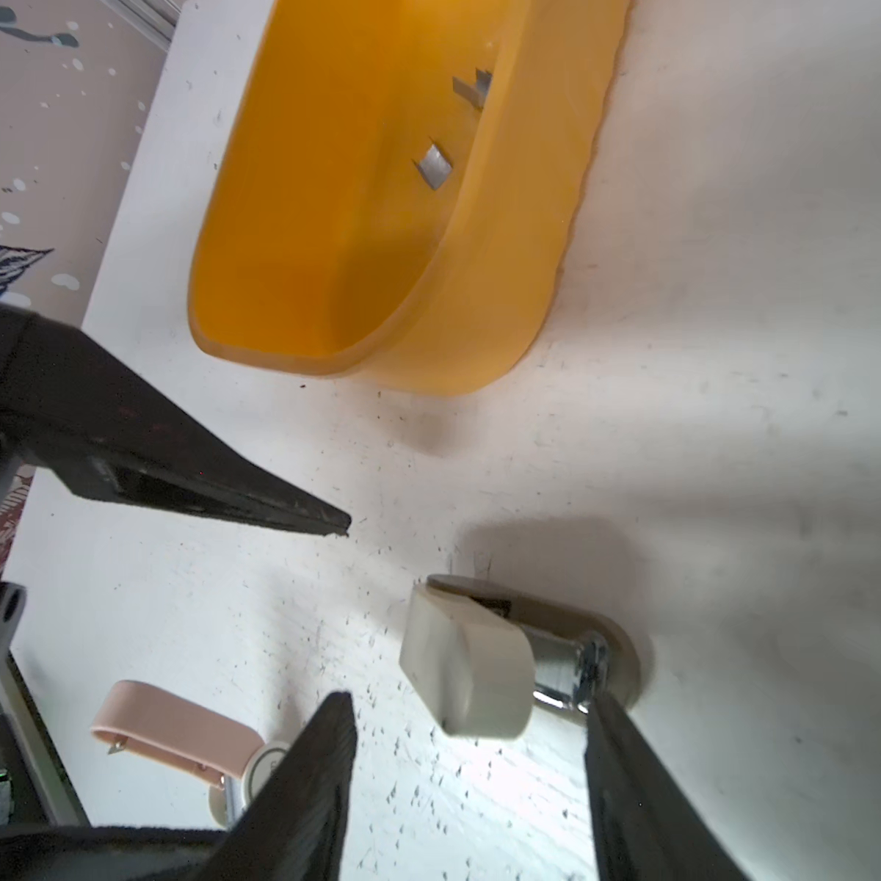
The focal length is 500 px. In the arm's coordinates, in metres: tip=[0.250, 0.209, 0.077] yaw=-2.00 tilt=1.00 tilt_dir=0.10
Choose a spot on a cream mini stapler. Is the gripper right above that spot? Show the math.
Cream mini stapler: at (468, 663)
Spot straight below the gripper: (486, 710)
Error right in the picture ≈ -0.003 m
Error up in the picture ≈ 0.009 m
Picture right, in the arm's axes = (cos(yaw), sin(yaw)) = (cos(-2.00), sin(-2.00)) = (-0.416, -0.909)
Picture up, in the arm's axes = (-sin(yaw), cos(yaw)) = (0.909, -0.416)
Move = error right * picture right + error up * picture up = -0.003 * (-0.416, -0.909) + 0.009 * (0.909, -0.416) = (0.009, -0.001) m
Target = tip + move = (0.250, 0.209) + (0.009, -0.001) = (0.259, 0.208) m
Distance to move = sqrt(0.009^2 + (-0.001)^2) = 0.009 m
Lined up (within 0.02 m)? 0.009 < 0.02, so yes
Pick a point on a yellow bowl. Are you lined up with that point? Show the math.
Yellow bowl: at (300, 228)
Spot straight below the gripper: (486, 710)
Error right in the picture ≈ -0.121 m
Error up in the picture ≈ 0.190 m
Picture right, in the arm's axes = (cos(yaw), sin(yaw)) = (cos(-2.00), sin(-2.00)) = (-0.416, -0.909)
Picture up, in the arm's axes = (-sin(yaw), cos(yaw)) = (0.909, -0.416)
Move = error right * picture right + error up * picture up = -0.121 * (-0.416, -0.909) + 0.190 * (0.909, -0.416) = (0.223, 0.031) m
Target = tip + move = (0.250, 0.209) + (0.223, 0.031) = (0.473, 0.240) m
Distance to move = sqrt(0.223^2 + 0.031^2) = 0.225 m
Lined up (within 0.02 m)? 0.225 >= 0.02, so no
